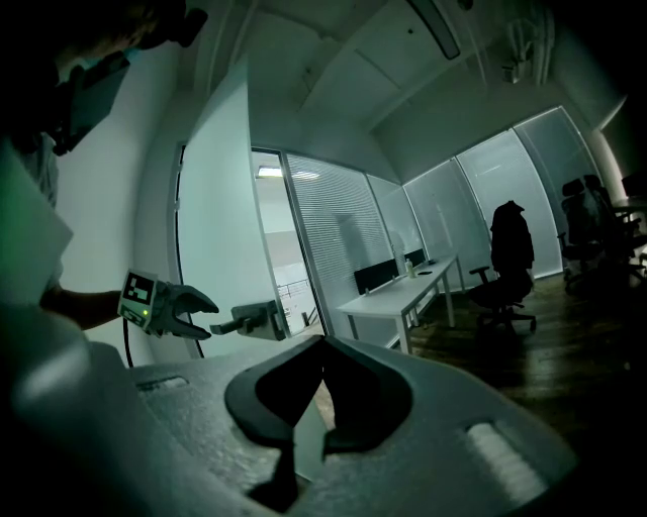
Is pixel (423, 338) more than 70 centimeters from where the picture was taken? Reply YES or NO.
YES
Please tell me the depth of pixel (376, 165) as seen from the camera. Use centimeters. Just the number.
225
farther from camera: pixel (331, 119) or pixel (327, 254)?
pixel (331, 119)
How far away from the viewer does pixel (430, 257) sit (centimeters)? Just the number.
246
